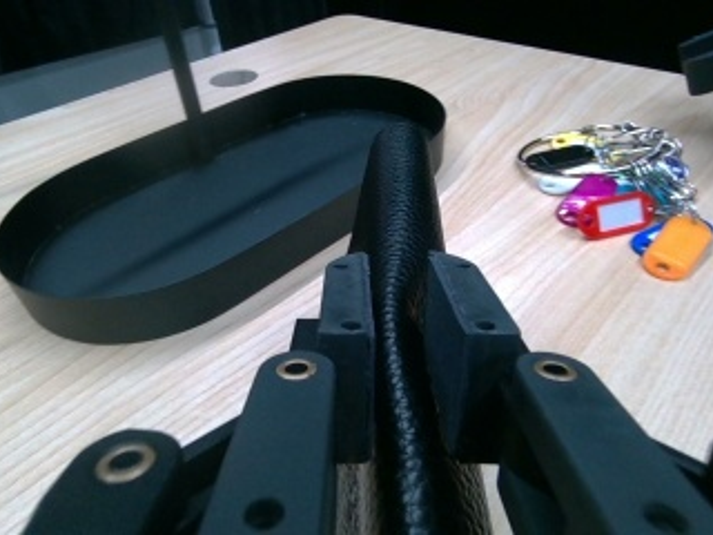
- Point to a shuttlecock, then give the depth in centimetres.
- no shuttlecock visible
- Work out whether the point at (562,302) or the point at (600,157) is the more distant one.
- the point at (600,157)
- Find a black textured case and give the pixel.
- (402,224)
